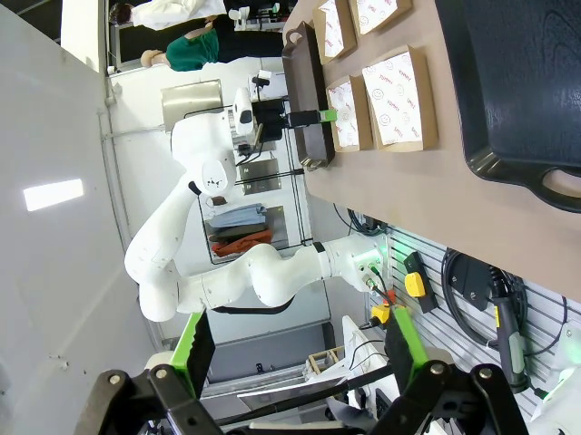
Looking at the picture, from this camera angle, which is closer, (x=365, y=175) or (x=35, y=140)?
(x=365, y=175)

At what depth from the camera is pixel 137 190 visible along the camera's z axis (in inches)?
160.28

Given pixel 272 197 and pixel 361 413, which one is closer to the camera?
pixel 361 413

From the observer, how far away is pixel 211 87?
13.298 ft

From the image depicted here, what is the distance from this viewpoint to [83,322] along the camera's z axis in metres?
2.525

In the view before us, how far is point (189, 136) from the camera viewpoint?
0.623 m

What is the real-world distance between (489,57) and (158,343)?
4.944 m

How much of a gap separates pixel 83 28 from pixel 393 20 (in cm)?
460.0

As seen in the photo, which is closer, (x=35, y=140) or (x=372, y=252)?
(x=372, y=252)

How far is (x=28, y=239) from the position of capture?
195.8 centimetres

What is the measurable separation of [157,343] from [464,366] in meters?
4.541

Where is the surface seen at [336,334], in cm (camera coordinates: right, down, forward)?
(62.0, 153.3, 438.4)

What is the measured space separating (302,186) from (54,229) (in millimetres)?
3096

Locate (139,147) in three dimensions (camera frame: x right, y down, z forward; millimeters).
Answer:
(-2051, -1047, 4021)

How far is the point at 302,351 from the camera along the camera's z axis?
179.71 inches

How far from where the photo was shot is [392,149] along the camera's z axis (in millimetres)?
499

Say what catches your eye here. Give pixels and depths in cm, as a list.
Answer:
- large black tray (517, 91): 24.7 cm

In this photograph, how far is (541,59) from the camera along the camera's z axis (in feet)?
0.676
